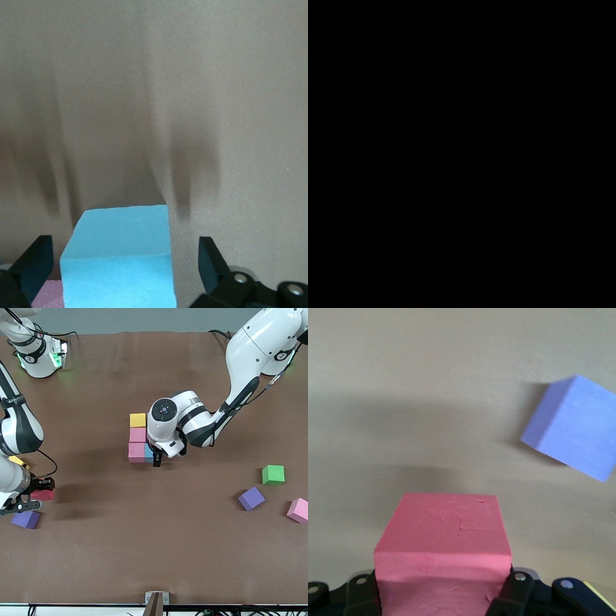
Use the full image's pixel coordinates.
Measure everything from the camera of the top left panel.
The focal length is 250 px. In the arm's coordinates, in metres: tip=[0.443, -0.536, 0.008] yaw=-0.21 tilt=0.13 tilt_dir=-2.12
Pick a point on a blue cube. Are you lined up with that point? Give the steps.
Blue cube: pixel (116, 257)
Spot straight below the gripper: (125, 250)
Gap right in the image ~ 0.001 m
Gap up in the image ~ 0.024 m (as if seen from straight overhead; perspective puts the point's pixel below the landing spot)
Image right, in the arm's axes = (cos(yaw), sin(yaw)) = (cos(-0.21), sin(-0.21)) = (0.978, -0.208)
Image up, in the arm's axes = (-sin(yaw), cos(yaw)) = (0.208, 0.978)
Move = gap right * image right + gap up * image up = 0.001 * (0.978, -0.208) + 0.024 * (0.208, 0.978) = (0.006, 0.023) m
Goal = tip + move = (0.443, -0.536) + (0.006, 0.023) = (0.449, -0.513) m
Length of the move = sqrt(0.006**2 + 0.023**2) = 0.024 m
Lined up (within 0.02 m)? 0.024 >= 0.02, so no
